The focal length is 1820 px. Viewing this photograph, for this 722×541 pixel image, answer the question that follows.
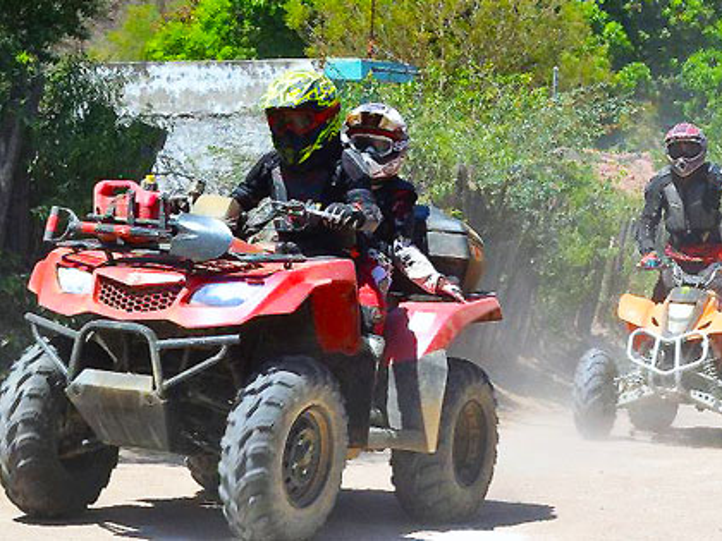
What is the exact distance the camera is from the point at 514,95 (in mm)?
22012

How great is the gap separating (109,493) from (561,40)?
2300cm

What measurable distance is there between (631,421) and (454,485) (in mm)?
6382

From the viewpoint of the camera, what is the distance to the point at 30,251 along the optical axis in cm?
1215

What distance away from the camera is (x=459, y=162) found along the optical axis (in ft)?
58.4

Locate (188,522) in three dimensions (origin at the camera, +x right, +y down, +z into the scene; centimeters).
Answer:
(-86, 126, 908)

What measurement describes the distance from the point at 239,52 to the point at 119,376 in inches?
1222

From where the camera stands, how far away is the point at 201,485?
9831 mm

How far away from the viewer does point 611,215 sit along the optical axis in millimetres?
21941

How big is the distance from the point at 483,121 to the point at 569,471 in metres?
9.32

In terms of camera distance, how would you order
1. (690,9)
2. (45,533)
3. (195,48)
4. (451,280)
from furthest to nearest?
1. (690,9)
2. (195,48)
3. (451,280)
4. (45,533)

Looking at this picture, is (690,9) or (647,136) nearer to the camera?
(647,136)

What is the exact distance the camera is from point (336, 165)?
9.14m

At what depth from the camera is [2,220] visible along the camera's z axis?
38.7 ft

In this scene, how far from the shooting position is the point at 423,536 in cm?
898

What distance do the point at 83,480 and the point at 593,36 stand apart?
120 ft

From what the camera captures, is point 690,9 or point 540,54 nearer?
point 540,54

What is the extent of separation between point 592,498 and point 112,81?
506 centimetres

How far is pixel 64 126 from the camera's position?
12.3 metres

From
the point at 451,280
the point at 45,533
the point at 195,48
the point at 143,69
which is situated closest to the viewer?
the point at 45,533

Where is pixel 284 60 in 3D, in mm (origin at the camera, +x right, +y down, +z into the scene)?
(-1082, -2966, 25791)

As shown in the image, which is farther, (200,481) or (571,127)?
(571,127)

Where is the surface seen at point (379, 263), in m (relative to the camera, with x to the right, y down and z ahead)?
(0.09, -0.03, 9.24)
